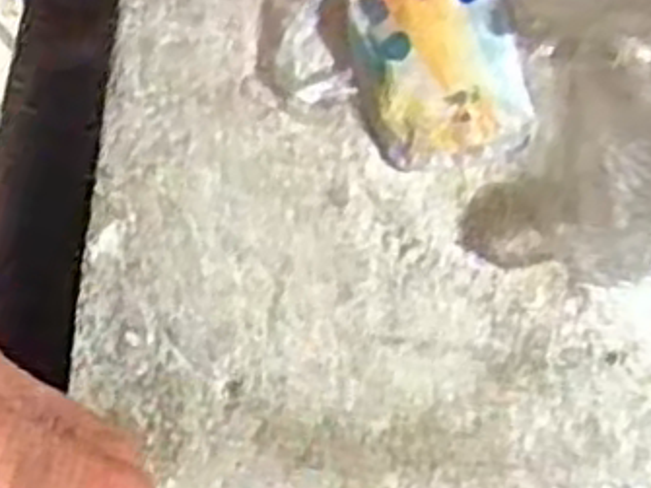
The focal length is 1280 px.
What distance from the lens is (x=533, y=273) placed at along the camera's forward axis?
1.556 feet

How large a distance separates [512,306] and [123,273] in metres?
0.143

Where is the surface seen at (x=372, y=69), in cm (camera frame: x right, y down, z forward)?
(1.7, -6.5, 48.0)

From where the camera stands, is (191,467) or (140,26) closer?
(191,467)

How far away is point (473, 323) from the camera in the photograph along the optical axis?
0.470 meters

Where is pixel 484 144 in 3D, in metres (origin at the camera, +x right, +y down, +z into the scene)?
(0.059, -0.037, 0.477)

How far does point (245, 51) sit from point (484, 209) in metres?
0.110

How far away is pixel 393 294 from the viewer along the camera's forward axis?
0.471 m

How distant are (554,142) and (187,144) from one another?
5.43 inches

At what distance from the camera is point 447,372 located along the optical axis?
464mm

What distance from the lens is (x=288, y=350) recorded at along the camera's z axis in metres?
0.464

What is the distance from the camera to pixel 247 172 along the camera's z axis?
483 millimetres

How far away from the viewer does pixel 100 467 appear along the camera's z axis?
0.218 m

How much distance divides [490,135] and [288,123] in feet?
0.250

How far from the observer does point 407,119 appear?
0.476 meters

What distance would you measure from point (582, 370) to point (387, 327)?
2.83 inches

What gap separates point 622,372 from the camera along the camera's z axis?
46.7cm

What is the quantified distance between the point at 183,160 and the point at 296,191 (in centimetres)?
4.4

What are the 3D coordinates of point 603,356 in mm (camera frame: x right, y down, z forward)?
(101, 41, 468)
